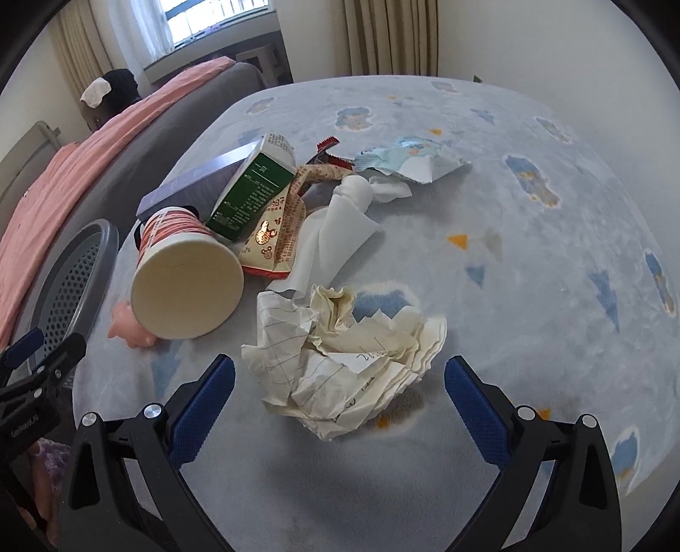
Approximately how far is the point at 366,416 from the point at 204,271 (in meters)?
0.11

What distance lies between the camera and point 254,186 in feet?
0.53

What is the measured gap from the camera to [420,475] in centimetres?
10.3

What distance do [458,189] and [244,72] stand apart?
1.07 m

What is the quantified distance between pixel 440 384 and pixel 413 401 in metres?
0.02

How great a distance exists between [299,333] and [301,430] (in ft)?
0.19

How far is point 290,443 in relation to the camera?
0.394ft

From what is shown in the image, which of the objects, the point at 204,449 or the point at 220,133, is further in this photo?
the point at 220,133

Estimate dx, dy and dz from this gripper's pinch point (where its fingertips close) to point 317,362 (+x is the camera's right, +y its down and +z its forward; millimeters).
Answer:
(-11, -3, -23)

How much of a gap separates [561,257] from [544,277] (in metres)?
0.03

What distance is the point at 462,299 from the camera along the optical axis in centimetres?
15.0

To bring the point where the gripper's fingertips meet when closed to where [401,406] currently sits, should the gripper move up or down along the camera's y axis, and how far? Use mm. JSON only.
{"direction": "down", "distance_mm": 28}

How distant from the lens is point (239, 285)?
15.6 cm

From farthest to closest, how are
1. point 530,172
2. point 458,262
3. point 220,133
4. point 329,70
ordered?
1. point 329,70
2. point 220,133
3. point 530,172
4. point 458,262

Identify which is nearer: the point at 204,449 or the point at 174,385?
the point at 204,449

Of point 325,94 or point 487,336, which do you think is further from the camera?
point 325,94

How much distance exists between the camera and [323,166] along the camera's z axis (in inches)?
6.81

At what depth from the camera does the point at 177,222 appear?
0.14m

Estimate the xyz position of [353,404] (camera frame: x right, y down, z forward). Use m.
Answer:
(0.005, 0.050, 0.100)

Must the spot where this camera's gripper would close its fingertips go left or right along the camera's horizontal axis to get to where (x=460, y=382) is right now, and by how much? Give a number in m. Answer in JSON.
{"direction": "right", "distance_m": 0.048}

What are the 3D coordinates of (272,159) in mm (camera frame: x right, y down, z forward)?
(-43, -80, 148)

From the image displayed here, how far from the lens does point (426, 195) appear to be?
0.20 meters

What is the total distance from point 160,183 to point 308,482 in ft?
2.19

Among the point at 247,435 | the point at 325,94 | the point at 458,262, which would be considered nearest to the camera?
the point at 247,435

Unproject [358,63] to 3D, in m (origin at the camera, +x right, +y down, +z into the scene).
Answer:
(0.116, -1.490, 1.290)

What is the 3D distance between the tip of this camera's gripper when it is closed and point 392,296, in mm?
51

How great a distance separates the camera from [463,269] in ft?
0.53
